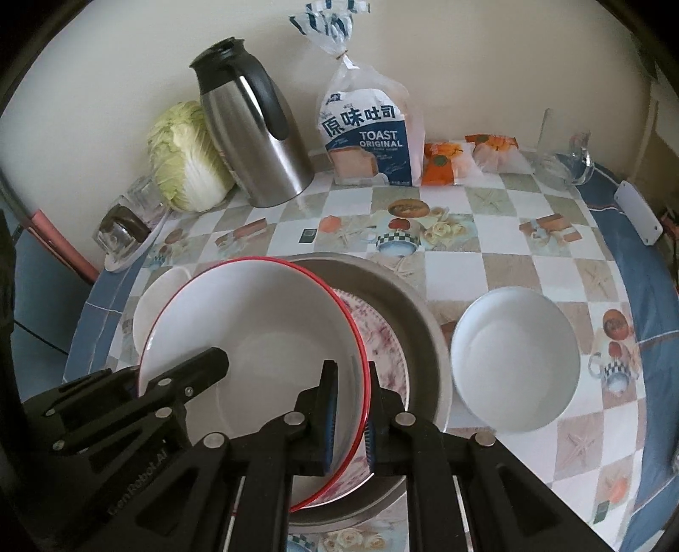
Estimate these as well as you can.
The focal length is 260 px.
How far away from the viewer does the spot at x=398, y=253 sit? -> 288 millimetres
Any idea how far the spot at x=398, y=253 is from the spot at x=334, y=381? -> 216 millimetres
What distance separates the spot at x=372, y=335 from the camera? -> 203 millimetres
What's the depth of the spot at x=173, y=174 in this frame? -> 324 millimetres
